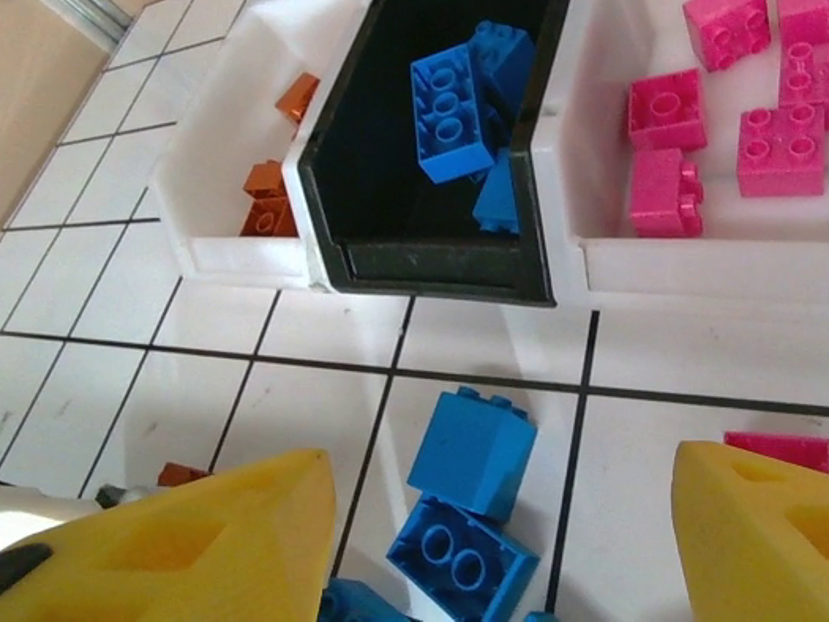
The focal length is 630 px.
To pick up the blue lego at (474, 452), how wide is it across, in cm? 4 centimetres, roughly.
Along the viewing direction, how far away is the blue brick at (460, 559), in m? The blue brick at (460, 559) sits about 0.23 metres away.
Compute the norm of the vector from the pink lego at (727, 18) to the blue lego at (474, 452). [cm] That's roughly 22 centimetres.
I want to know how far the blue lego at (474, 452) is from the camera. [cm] The depth is 23 centimetres.
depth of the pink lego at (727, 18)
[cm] Around 28 centimetres.
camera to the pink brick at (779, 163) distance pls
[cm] Its depth is about 24 centimetres.
